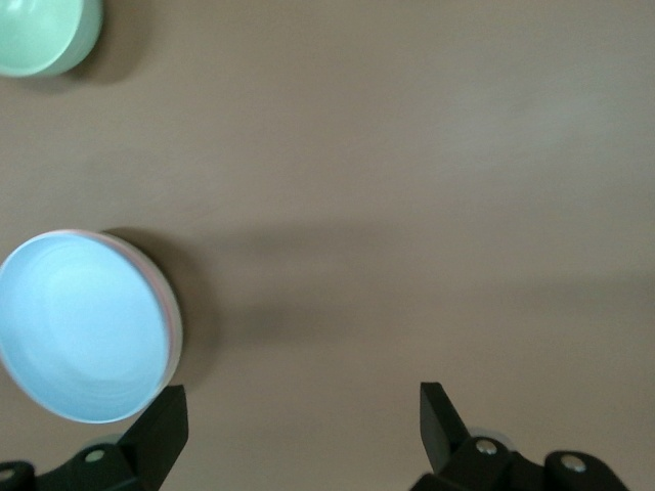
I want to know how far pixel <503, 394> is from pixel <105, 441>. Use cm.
41.6 centimetres.
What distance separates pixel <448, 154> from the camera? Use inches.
13.9 inches.
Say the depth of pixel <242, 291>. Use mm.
396 millimetres.
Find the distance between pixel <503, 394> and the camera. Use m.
0.374 metres.
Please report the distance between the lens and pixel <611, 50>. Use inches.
12.6 inches.
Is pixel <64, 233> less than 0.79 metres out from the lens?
Yes.
